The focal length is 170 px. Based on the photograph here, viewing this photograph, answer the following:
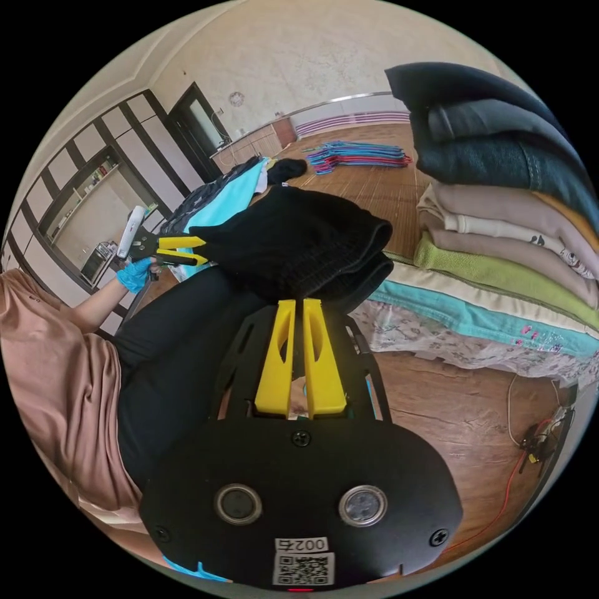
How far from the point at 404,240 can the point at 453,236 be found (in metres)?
0.116

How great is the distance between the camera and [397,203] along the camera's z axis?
14.66 inches

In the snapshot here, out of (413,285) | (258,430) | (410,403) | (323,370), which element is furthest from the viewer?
(410,403)

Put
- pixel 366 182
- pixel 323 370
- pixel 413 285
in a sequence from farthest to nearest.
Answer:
pixel 366 182
pixel 413 285
pixel 323 370

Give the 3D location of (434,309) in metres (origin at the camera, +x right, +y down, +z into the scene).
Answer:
(0.239, 0.012, 0.264)

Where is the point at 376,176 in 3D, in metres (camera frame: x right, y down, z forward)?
(0.257, -0.440, 0.483)

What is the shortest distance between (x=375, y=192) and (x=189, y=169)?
417.7 cm

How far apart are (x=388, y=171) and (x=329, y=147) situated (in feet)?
0.901

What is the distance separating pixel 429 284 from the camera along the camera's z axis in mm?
254

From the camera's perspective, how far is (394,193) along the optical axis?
1.318 ft

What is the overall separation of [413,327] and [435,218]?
0.776 feet

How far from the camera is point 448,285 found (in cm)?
24.1

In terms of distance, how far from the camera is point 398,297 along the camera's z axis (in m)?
0.296

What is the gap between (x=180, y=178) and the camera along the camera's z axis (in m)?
2.481

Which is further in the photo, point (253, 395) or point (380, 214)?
point (380, 214)

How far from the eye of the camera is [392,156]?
1.457 feet

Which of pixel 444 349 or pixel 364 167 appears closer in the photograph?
pixel 444 349

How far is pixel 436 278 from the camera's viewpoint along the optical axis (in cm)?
25.2

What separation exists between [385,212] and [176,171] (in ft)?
13.711

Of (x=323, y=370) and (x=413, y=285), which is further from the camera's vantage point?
(x=413, y=285)

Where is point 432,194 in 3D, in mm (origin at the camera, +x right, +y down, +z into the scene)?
(253, -212, 244)

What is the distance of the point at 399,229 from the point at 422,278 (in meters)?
0.131

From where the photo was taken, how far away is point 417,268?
0.269 metres
